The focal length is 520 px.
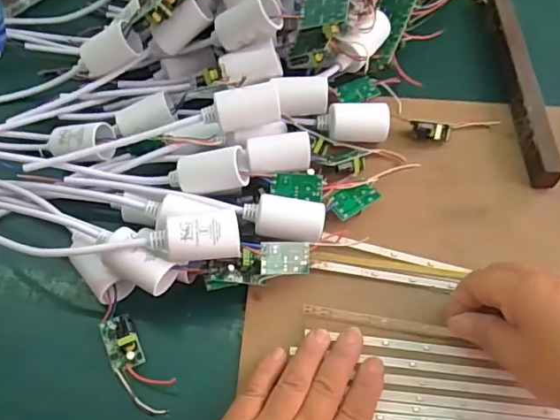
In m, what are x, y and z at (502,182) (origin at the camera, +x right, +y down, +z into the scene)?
(0.165, -0.019, 0.408)

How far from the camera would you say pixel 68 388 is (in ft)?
1.019

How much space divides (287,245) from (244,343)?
0.228 feet

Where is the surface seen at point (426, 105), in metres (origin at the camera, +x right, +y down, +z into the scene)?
(0.119, -0.084, 0.446)

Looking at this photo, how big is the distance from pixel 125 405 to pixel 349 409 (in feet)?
0.446

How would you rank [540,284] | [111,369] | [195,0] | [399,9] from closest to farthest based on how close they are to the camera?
[540,284], [111,369], [195,0], [399,9]

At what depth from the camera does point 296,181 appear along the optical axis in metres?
0.368

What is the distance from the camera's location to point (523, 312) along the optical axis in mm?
283

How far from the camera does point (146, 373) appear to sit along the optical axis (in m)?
0.323

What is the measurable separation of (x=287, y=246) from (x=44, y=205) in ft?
0.581

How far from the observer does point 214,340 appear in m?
0.335

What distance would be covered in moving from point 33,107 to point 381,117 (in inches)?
11.08

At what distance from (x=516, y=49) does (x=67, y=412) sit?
441mm

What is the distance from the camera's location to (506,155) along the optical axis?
0.422 meters

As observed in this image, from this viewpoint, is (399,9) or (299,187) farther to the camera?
(399,9)

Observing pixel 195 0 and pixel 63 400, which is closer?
pixel 63 400

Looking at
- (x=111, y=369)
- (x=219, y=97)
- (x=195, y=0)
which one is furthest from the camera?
(x=195, y=0)

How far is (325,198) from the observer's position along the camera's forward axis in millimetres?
371

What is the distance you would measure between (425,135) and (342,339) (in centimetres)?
18.4

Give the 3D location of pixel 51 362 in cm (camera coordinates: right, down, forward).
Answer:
(-14.8, 9.9, 32.0)

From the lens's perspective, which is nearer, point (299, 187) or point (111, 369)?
point (111, 369)

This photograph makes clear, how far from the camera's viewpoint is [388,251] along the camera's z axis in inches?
14.52

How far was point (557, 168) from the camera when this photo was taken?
1.281ft
